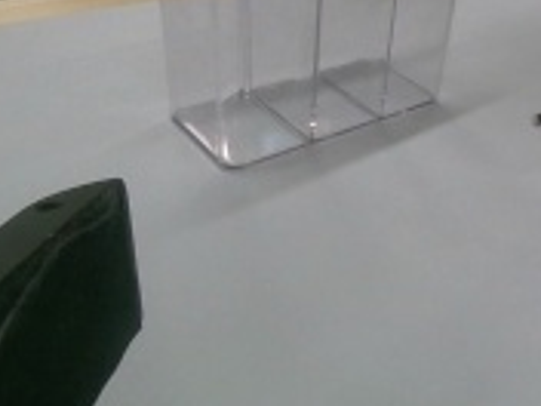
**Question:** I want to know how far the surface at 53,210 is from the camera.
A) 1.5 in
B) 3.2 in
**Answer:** B

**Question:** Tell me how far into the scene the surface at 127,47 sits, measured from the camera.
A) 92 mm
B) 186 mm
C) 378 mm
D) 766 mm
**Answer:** C

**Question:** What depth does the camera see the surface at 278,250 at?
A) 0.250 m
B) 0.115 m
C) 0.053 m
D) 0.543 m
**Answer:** A

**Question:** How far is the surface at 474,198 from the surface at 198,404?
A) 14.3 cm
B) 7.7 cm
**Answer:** A

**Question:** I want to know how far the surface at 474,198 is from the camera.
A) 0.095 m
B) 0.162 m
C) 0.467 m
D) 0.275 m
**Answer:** D

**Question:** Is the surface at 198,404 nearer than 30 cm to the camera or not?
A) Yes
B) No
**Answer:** A

